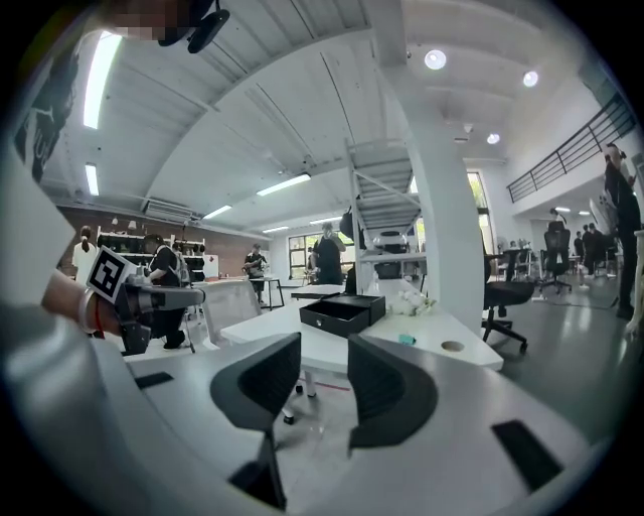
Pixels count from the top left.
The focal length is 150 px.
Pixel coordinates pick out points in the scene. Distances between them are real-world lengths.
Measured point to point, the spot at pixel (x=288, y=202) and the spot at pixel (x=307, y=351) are 14.7 feet apart.
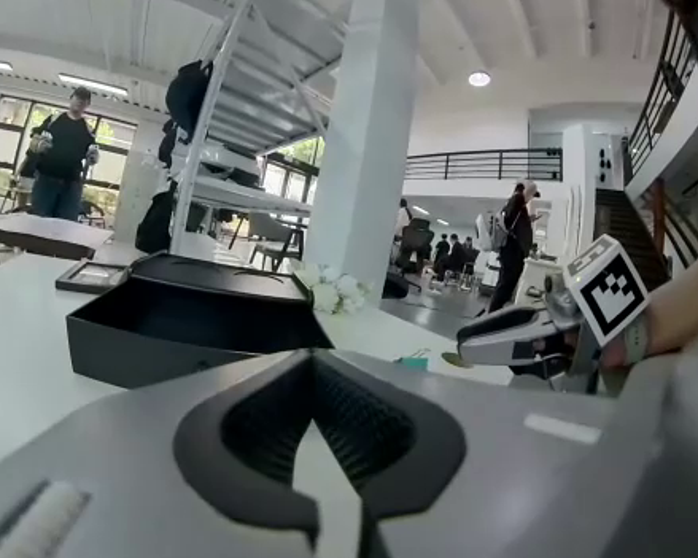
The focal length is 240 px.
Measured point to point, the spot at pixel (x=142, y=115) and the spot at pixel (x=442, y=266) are 24.6 feet apart.
